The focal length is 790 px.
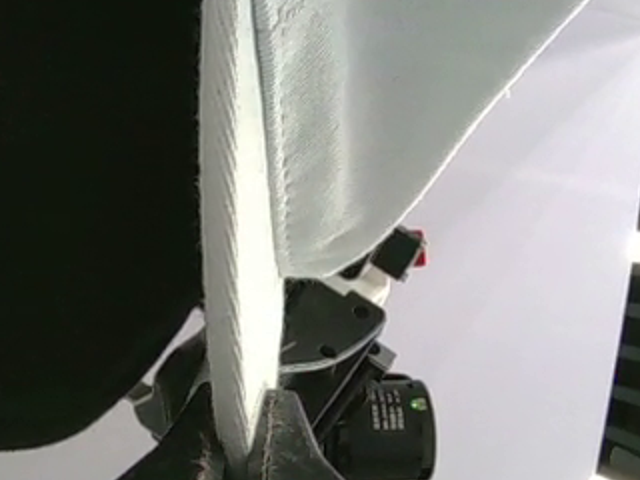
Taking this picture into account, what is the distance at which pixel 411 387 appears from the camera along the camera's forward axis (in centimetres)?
41.8

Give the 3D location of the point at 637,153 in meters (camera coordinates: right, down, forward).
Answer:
(0.449, -0.121, 1.152)

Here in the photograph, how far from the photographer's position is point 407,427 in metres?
0.407

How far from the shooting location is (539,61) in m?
1.106

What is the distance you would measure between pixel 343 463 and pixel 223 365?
1.006 feet

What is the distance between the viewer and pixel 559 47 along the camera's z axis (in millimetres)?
1116

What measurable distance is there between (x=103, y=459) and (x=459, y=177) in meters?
0.589

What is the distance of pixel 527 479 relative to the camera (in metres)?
1.082

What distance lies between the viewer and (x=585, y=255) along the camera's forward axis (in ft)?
3.664

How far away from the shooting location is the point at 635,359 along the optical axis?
8.944 ft

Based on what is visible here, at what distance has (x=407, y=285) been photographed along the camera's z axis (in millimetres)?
1033

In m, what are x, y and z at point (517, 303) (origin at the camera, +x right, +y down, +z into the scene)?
(0.267, 0.087, 1.080)

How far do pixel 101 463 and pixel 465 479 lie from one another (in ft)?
1.590

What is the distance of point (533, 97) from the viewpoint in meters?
1.101

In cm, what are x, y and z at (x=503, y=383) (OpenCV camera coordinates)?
(24.9, 19.6, 107.0)

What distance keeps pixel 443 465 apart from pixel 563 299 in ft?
0.933

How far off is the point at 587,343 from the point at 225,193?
1092 mm

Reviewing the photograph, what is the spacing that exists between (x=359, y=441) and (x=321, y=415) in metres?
0.064
